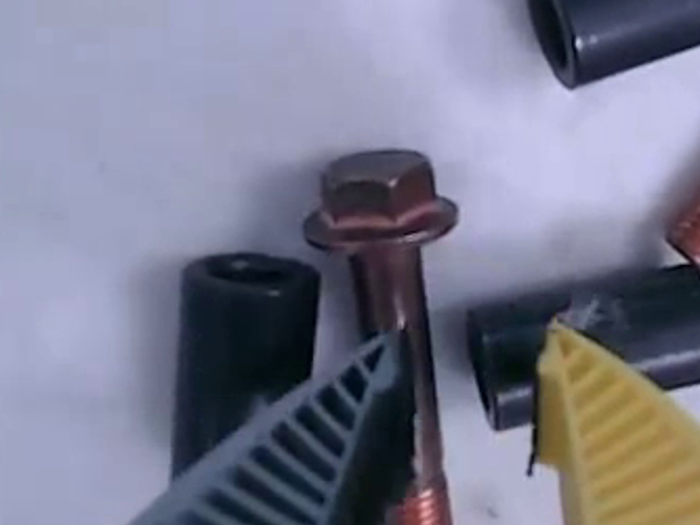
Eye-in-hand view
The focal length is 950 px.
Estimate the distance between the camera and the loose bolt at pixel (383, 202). approx. 12.4 cm
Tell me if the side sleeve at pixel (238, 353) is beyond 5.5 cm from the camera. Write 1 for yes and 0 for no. 1
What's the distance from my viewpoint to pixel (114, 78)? approx. 13.2 cm
